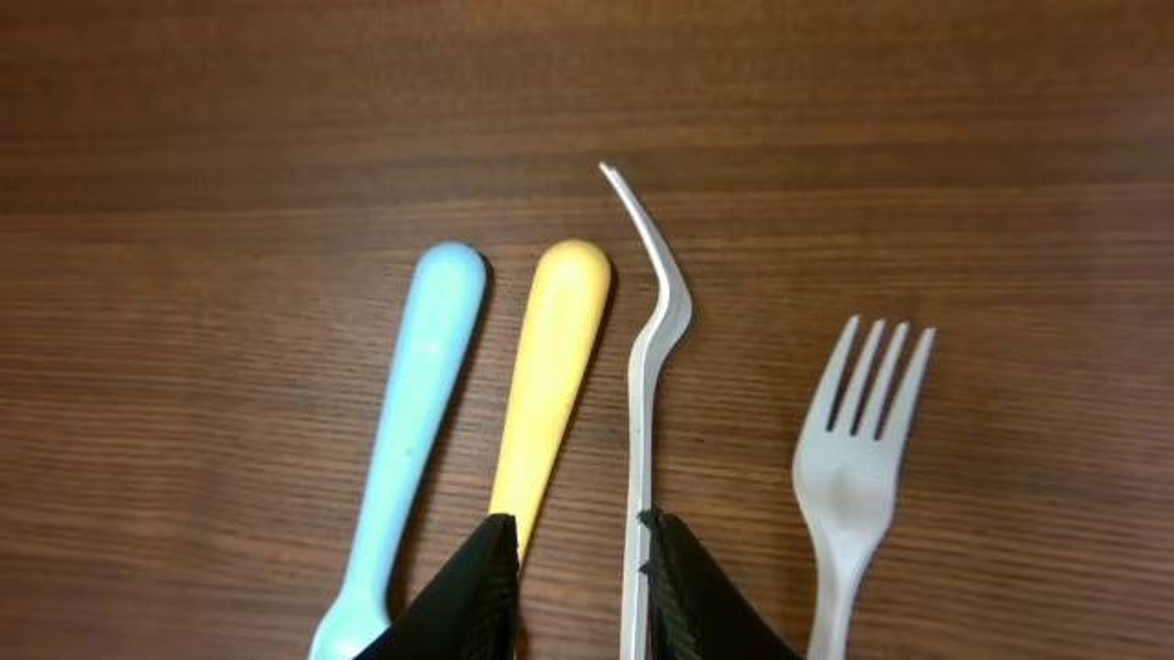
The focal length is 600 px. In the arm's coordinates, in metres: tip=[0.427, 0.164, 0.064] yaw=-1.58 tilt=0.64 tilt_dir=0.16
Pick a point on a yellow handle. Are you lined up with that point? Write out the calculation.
Yellow handle: pixel (573, 275)
Spot straight below the gripper: (617, 497)
Error right in the picture: about -0.013 m
Error up in the picture: about 0.062 m
Picture right, in the arm's axes = (cos(yaw), sin(yaw)) = (cos(-1.58), sin(-1.58)) = (-0.009, -1.000)
Picture up, in the arm's axes = (-sin(yaw), cos(yaw)) = (1.000, -0.009)
Move = error right * picture right + error up * picture up = -0.013 * (-0.009, -1.000) + 0.062 * (1.000, -0.009) = (0.062, 0.012) m
Goal = tip + move = (0.427, 0.164) + (0.062, 0.012) = (0.489, 0.176) m
Length of the move = sqrt(0.062^2 + 0.012^2) = 0.063 m
Lined up (within 0.02 m)? 0.063 >= 0.02, so no
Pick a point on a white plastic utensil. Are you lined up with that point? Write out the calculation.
White plastic utensil: pixel (846, 470)
Spot straight below the gripper: (617, 497)
Error right in the picture: about 0.062 m
Error up in the picture: about 0.009 m
Picture right, in the arm's axes = (cos(yaw), sin(yaw)) = (cos(-1.58), sin(-1.58)) = (-0.009, -1.000)
Picture up, in the arm's axes = (-sin(yaw), cos(yaw)) = (1.000, -0.009)
Move = error right * picture right + error up * picture up = 0.062 * (-0.009, -1.000) + 0.009 * (1.000, -0.009) = (0.008, -0.062) m
Goal = tip + move = (0.427, 0.164) + (0.008, -0.062) = (0.435, 0.102) m
Length of the move = sqrt(0.008^2 + (-0.062)^2) = 0.063 m
Lined up (within 0.02 m)? 0.063 >= 0.02, so no
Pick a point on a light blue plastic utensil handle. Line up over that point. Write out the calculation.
Light blue plastic utensil handle: pixel (446, 292)
Spot straight below the gripper: (617, 497)
Error right in the picture: about -0.050 m
Error up in the picture: about 0.059 m
Picture right, in the arm's axes = (cos(yaw), sin(yaw)) = (cos(-1.58), sin(-1.58)) = (-0.009, -1.000)
Picture up, in the arm's axes = (-sin(yaw), cos(yaw)) = (1.000, -0.009)
Move = error right * picture right + error up * picture up = -0.050 * (-0.009, -1.000) + 0.059 * (1.000, -0.009) = (0.059, 0.049) m
Goal = tip + move = (0.427, 0.164) + (0.059, 0.049) = (0.486, 0.213) m
Length of the move = sqrt(0.059^2 + 0.049^2) = 0.077 m
Lined up to begin with (within 0.02 m)? 0.077 >= 0.02, so no
